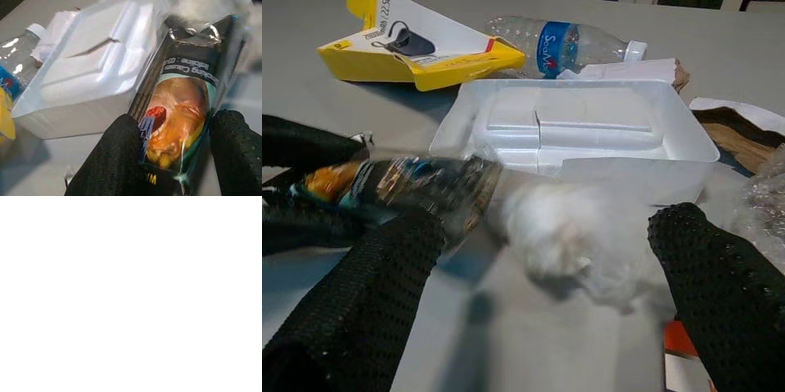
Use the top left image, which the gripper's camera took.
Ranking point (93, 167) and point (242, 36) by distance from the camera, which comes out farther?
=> Point (242, 36)
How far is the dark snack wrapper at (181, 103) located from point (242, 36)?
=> 5.4 cm
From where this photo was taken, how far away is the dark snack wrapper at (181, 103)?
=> 9.4 cm
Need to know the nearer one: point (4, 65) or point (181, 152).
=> Point (181, 152)
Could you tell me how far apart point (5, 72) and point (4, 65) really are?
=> 0.6 cm
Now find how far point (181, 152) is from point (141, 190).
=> 1.9 cm
